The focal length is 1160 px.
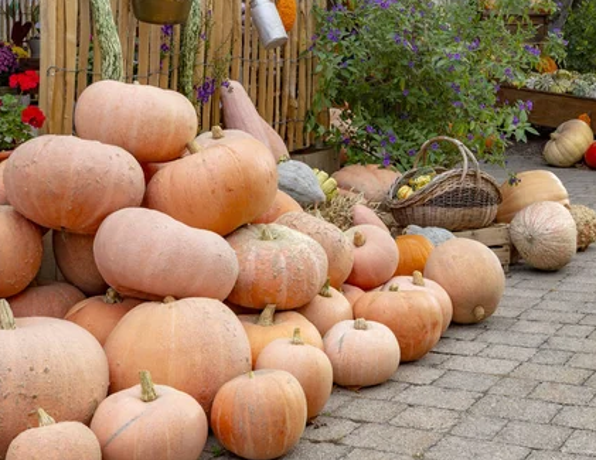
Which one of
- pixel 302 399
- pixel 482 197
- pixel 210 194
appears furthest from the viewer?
pixel 482 197

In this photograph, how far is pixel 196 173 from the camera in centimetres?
461

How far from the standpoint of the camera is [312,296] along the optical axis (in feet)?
15.5

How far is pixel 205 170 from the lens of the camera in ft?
15.1

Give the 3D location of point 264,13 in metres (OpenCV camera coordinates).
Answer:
(-0.21, -1.34, 7.20)

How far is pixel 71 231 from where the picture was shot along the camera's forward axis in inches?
181

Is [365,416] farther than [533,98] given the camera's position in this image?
No

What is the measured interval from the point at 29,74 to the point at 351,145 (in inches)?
114

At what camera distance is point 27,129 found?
547 cm

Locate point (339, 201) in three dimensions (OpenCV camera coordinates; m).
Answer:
(0.23, -0.16, 6.52)

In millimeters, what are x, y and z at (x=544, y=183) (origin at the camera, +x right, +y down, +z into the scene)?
(1612, -306, 7551)

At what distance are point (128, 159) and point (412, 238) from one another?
82.5 inches

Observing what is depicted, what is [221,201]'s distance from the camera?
15.2ft

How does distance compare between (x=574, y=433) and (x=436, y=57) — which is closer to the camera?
(x=574, y=433)

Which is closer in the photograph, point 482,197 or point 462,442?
point 462,442

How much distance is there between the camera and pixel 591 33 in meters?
14.2

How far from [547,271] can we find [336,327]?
2.59 metres

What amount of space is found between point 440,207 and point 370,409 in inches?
101

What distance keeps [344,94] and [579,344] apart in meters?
3.31

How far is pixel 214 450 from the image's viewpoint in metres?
3.96

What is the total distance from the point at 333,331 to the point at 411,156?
3.34m

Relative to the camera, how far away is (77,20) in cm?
572

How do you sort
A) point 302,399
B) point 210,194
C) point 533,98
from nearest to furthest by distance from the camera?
point 302,399 < point 210,194 < point 533,98
